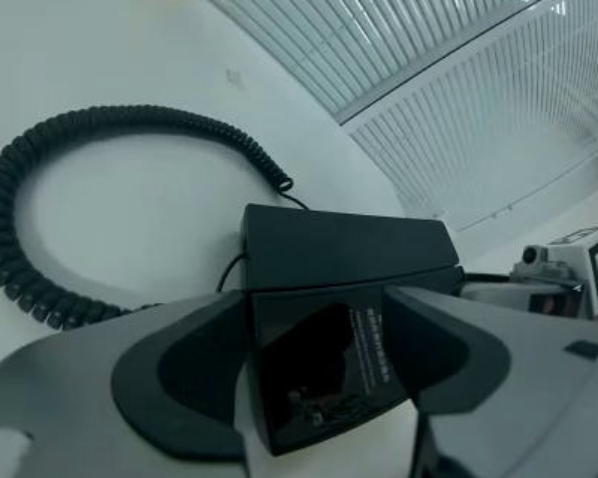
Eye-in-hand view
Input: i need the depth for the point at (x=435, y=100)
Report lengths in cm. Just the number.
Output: 41.6
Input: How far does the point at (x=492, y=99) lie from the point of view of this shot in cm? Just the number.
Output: 40.0
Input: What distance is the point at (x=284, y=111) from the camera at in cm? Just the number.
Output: 25.5
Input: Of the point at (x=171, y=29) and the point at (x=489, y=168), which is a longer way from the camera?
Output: point at (x=489, y=168)
